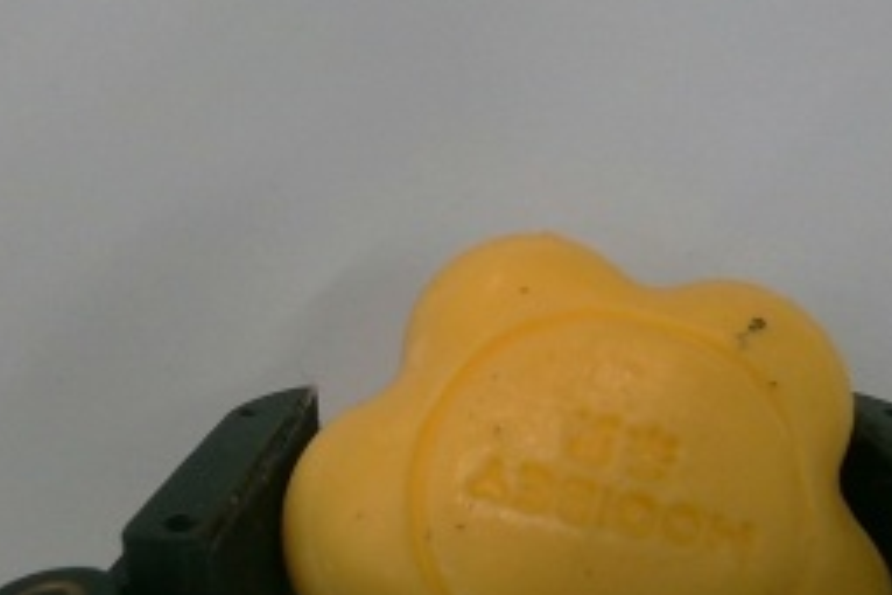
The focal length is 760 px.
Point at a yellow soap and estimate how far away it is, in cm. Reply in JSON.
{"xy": [578, 544], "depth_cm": 6.4}
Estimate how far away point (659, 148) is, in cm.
12.2
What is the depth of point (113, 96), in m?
0.125
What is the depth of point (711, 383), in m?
0.066
